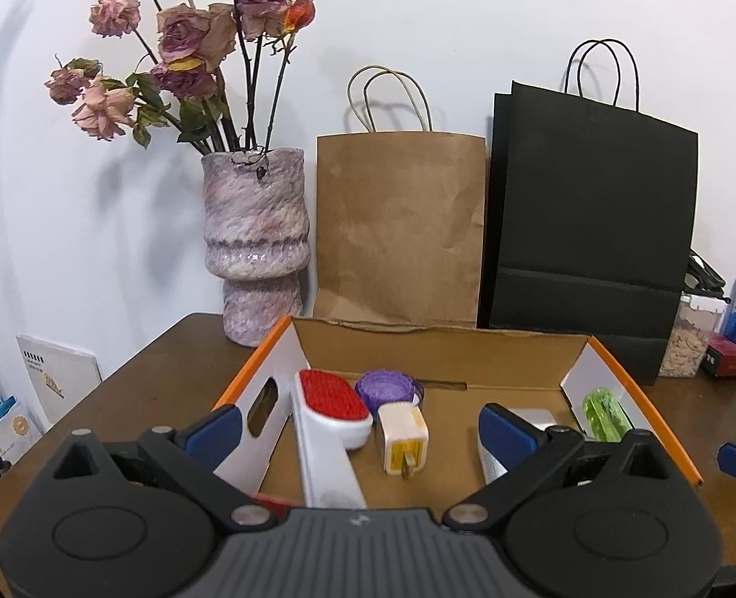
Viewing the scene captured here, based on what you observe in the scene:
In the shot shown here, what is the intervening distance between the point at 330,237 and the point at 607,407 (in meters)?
0.355

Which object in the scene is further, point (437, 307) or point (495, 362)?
point (437, 307)

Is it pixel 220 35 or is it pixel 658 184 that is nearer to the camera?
pixel 220 35

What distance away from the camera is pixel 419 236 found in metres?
0.409

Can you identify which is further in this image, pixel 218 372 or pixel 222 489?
pixel 218 372

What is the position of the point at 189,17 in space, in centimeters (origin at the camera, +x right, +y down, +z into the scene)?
(-15.1, -24.6, 22.3)

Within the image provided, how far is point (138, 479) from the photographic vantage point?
0.076 metres

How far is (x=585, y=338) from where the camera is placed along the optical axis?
13.52 inches

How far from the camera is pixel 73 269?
1.961ft

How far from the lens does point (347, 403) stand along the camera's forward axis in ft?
0.879

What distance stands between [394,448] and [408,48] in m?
0.452

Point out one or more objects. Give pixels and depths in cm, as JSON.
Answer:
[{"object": "open cardboard box", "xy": [443, 352], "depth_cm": 36.9}, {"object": "purple lid", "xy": [388, 386], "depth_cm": 33.5}, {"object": "brown paper bag", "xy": [398, 227], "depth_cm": 41.4}, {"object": "green spray bottle", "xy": [605, 414], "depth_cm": 24.6}, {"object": "black paper bag", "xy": [588, 222], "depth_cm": 33.7}, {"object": "white charger plug", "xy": [403, 439], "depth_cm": 25.0}]

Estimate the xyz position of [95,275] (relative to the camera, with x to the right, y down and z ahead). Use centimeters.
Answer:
(-53.8, -5.3, 59.2)

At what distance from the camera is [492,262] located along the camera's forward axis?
1.276ft

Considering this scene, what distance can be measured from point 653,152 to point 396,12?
353 mm

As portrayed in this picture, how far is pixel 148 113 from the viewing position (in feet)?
1.069

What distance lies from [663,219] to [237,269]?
485mm

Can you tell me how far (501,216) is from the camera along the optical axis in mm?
359
